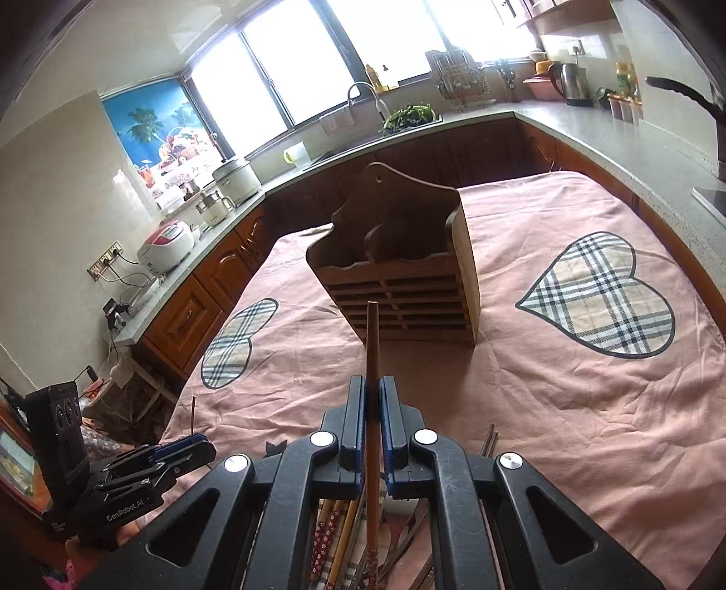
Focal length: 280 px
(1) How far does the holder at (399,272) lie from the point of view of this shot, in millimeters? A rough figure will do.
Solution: 241mm
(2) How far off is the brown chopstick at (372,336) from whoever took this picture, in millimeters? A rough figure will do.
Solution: 144mm
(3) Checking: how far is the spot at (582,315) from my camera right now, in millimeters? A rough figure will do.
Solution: 231mm
